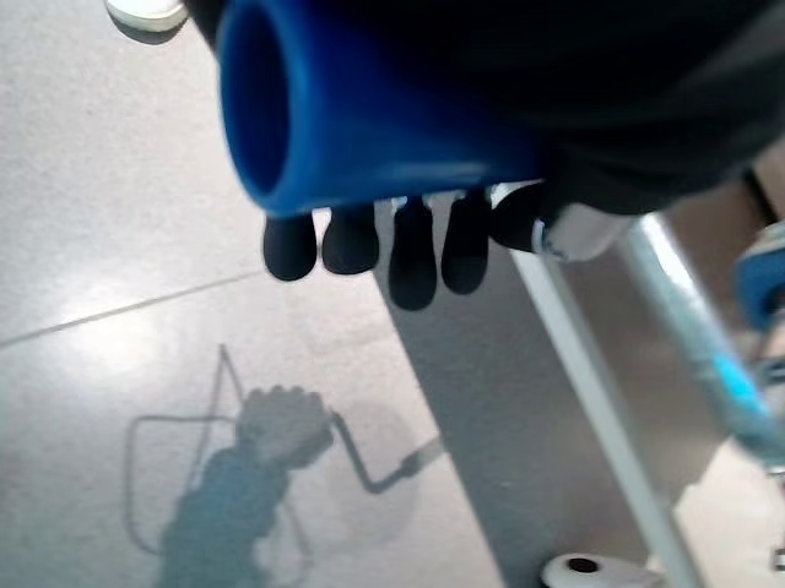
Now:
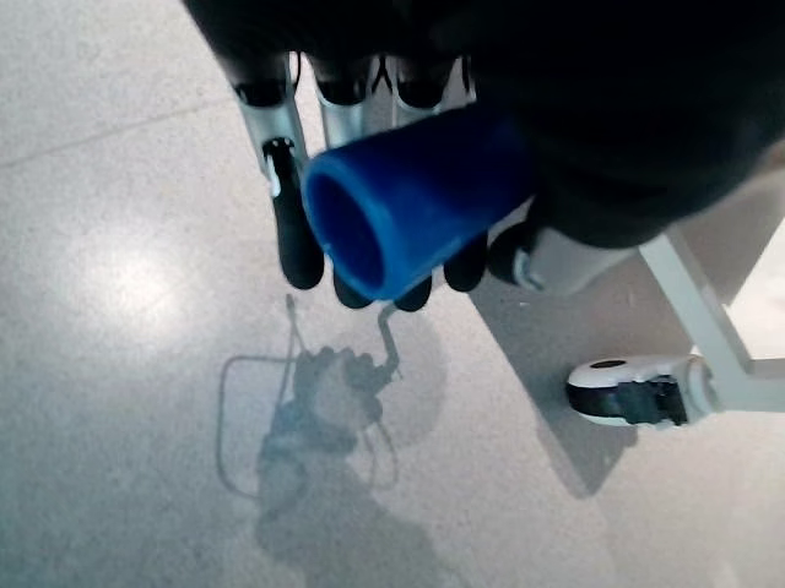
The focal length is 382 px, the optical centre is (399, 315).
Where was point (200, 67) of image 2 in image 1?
[250, 244]
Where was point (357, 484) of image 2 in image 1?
out of view
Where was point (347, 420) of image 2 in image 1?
out of view
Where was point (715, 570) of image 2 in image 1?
out of view
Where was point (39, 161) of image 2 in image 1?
[85, 328]
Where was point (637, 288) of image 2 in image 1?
[612, 470]
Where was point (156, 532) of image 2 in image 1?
out of view
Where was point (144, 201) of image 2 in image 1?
[173, 372]
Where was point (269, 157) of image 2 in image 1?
moved
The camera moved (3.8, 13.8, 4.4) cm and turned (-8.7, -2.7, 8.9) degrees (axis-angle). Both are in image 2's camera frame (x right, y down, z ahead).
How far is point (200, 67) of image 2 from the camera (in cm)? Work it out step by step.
Same point in image 1: (250, 244)
Lens distortion: small
Corrected for the turn = (250, 244) rotated by (8.7, 2.7, -8.9) degrees = (252, 207)
Parallax in y = 207 − 67 = 140 px
Pixels from centre = 207 − 315 = -108 px
Depth = (focal length × move down − pixels from centre × move ahead) ÷ parallax = (382 × 13.8 − (-108) × 4.4) ÷ 140 = (5271.6 − (-475.2)) ÷ 140 = 5746.8 ÷ 140 = 41.0 cm
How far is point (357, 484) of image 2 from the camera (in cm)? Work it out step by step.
Same point in image 1: out of view, so can't triangulate
Depth ≈ 37.6 cm
